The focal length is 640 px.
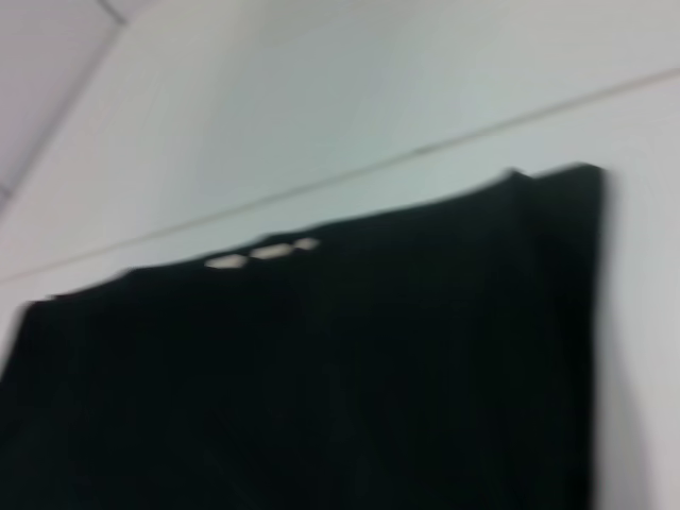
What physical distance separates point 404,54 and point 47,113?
0.71 meters

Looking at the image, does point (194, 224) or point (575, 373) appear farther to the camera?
point (194, 224)

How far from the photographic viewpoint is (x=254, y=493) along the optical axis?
33.3cm

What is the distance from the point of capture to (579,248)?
0.31 metres

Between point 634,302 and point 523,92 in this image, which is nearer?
point 634,302

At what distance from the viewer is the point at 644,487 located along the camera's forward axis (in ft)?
0.78

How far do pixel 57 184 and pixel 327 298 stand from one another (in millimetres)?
587

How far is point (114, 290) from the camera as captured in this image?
22.30 inches

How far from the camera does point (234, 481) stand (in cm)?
34.8

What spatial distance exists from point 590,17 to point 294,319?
0.880 ft

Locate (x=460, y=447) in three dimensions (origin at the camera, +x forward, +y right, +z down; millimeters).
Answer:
(281, 50, 83)

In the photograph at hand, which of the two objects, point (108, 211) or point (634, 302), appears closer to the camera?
point (634, 302)

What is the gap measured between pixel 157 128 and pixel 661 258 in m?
0.60

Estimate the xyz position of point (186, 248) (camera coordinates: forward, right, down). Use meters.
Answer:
(0.543, -0.135, -0.008)

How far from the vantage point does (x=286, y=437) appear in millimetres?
346

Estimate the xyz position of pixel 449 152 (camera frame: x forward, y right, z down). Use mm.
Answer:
(415, 67, -68)

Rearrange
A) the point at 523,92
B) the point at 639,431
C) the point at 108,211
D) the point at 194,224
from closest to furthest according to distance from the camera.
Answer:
the point at 639,431 < the point at 523,92 < the point at 194,224 < the point at 108,211

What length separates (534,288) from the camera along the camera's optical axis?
0.31 m

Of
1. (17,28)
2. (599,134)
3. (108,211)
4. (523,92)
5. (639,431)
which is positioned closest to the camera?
(639,431)

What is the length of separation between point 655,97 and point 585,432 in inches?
7.46

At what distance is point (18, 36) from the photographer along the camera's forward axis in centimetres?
98.9

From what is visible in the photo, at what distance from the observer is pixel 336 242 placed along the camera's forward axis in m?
0.42

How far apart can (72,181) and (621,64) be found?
66.6 centimetres
